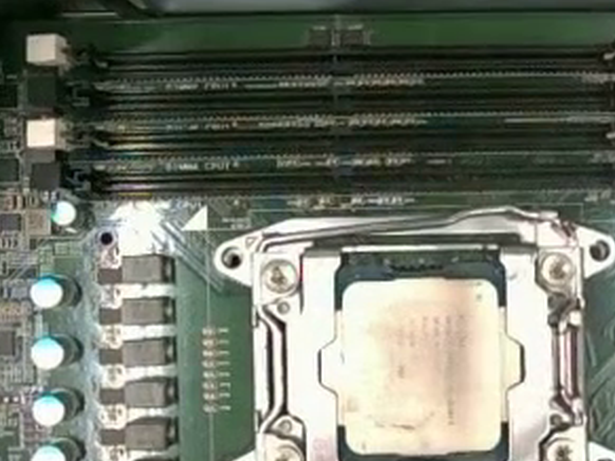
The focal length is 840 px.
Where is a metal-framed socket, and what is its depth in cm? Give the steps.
Location: (275, 369)
Edge pixels: (253, 367), (583, 359)
Size in pixels = √((583 - 253)² + (367 - 359)²) = 330 px
True size ≈ 8.4 cm
Depth = focal length × true size / size in pixels = 840 × 8.4 / 330 = 21.4 cm
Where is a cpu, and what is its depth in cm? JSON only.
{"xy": [417, 364], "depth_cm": 20.9}
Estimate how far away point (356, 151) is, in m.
0.216
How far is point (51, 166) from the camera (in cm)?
19.7
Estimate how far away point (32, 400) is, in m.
0.214
